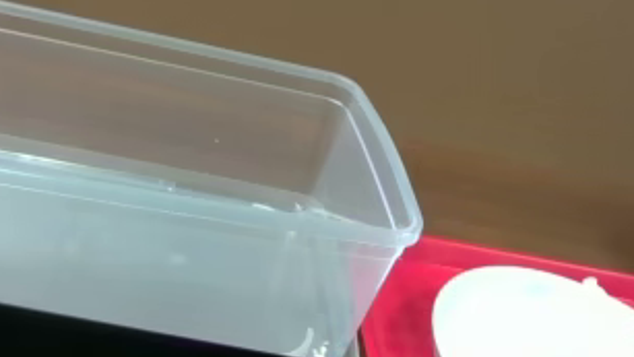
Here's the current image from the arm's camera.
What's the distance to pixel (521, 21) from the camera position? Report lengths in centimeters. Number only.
59.8
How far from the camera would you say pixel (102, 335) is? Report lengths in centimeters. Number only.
28.1
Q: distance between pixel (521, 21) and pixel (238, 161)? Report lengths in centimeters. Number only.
30.0
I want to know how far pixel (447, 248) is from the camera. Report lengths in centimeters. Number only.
46.4
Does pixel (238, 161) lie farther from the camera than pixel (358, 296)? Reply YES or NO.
YES.
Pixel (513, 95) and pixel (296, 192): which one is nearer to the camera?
pixel (296, 192)
